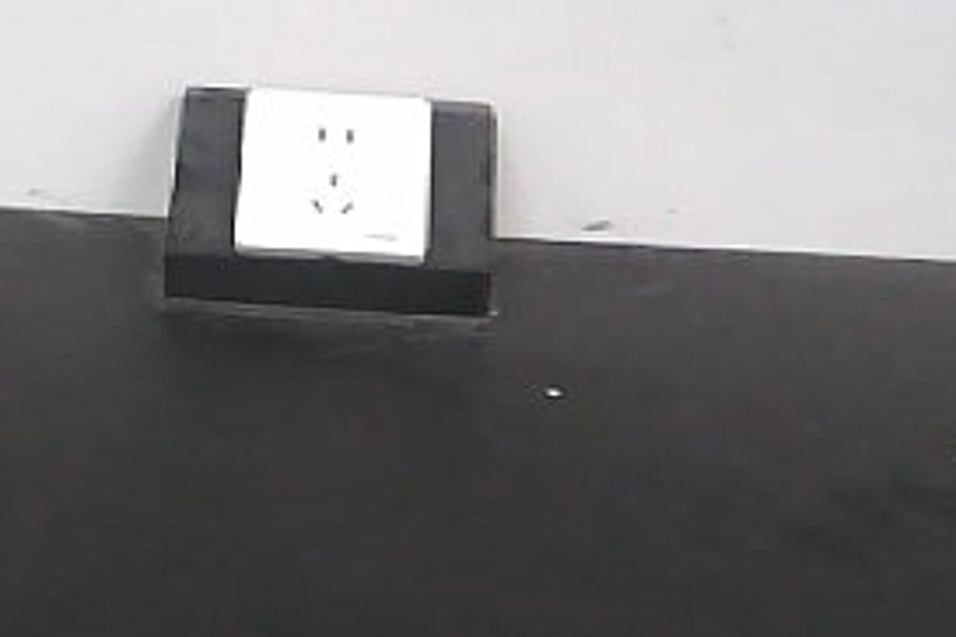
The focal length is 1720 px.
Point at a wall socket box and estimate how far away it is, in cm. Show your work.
Location: (323, 201)
Edge pixels: (176, 192), (490, 210)
Apparent span = sqrt((490 - 176)^2 + (210 - 192)^2) = 315 px
Real span: about 14.3 cm
Depth = focal length * real span / apparent span = 1720 * 14.3 / 315 = 78.1 cm
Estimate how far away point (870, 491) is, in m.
0.667
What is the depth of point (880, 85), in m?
0.805
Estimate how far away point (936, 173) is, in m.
0.826
